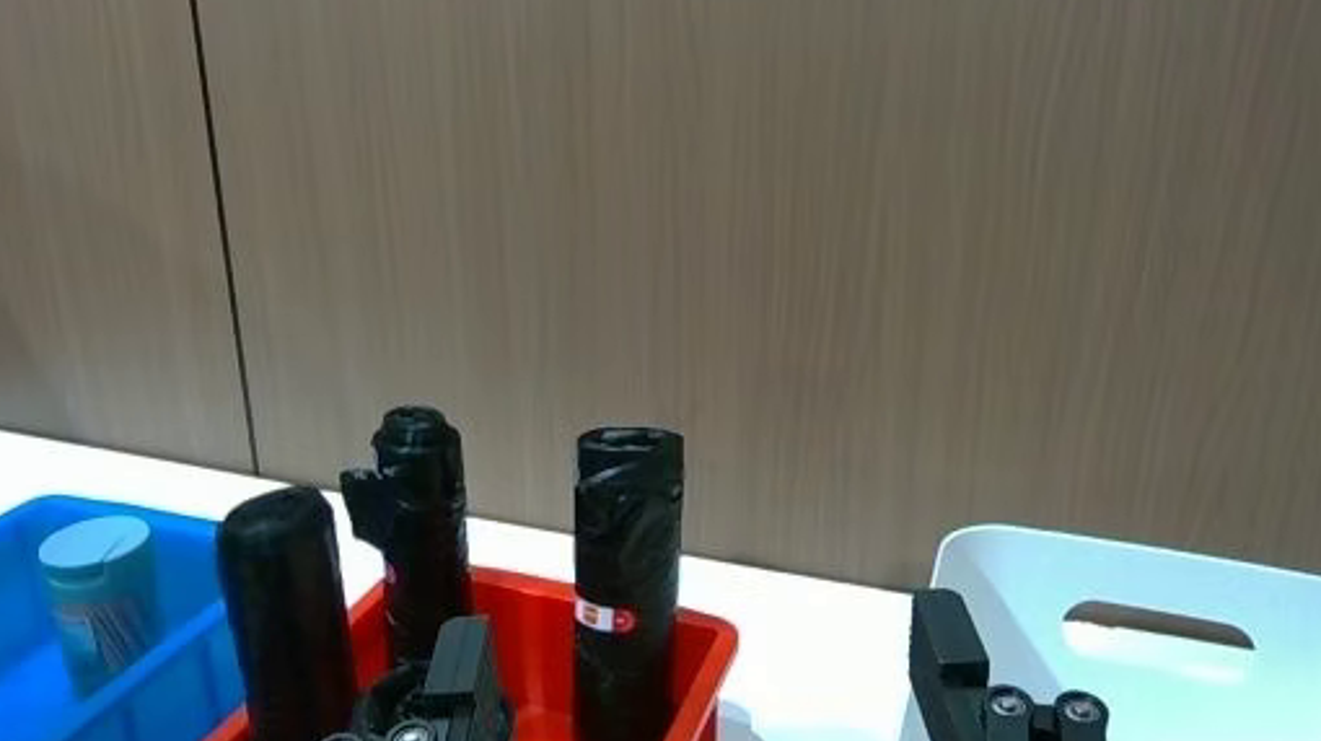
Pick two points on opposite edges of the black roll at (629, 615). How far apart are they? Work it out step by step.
True size ≈ 4.1 cm
Edges: (576, 615), (672, 615)
Size in pixels = 672 - 576 = 96 px
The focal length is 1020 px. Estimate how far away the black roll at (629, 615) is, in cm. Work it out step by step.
Depth = focal length · true size / size in pixels = 1020 · 4.1 / 96 = 43.6 cm
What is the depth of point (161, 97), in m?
0.67
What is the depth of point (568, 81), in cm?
58.3
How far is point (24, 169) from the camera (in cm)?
71.6
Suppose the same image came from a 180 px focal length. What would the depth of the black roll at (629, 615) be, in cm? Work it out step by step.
Depth = focal length · true size / size in pixels = 180 · 4.1 / 96 = 7.7 cm
